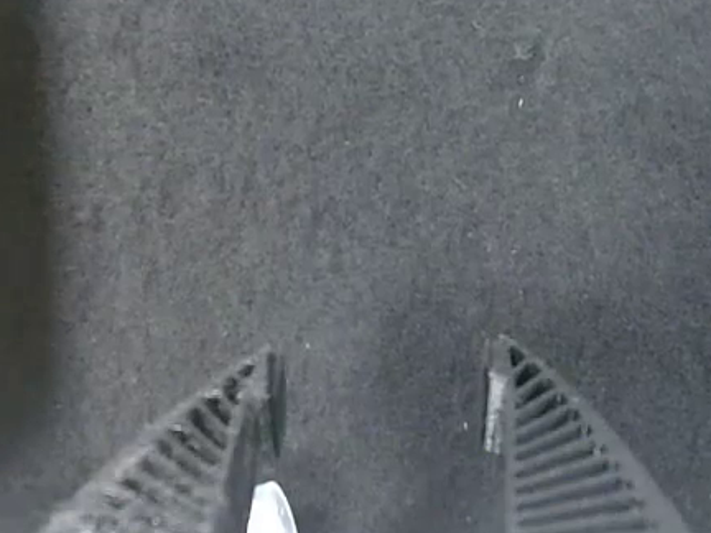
What distance is the spot at pixel [145, 254] from the camera at, in cm? No need to be exact. Leave out the unit.
=> 18
Would you say the spot at pixel [23, 379] sits under 20cm away from the camera?
=> yep
How far into the scene is the spot at pixel [614, 487], counting from the camera, in cm? No need to be exact. Leave out the unit.
=> 10
The spot at pixel [321, 339] and the spot at pixel [562, 393]: which is further from the camera?
=> spot at pixel [321, 339]
Using depth, how far is the spot at pixel [562, 393] from the spot at pixel [23, 379], in cm? No need to be exact. Leave out the unit.
=> 12
How far is the spot at pixel [622, 43] located from the spot at pixel [321, 339], in cm? No need to be exact. Leave out the unit.
=> 11
Is distance camera to the spot at pixel [290, 148] smaller than 9.8cm?
=> nope
Please tell me the depth of the spot at pixel [622, 43] as seen from the camera. (Unit: cm) No need to be exact. Leave out the unit.
=> 19
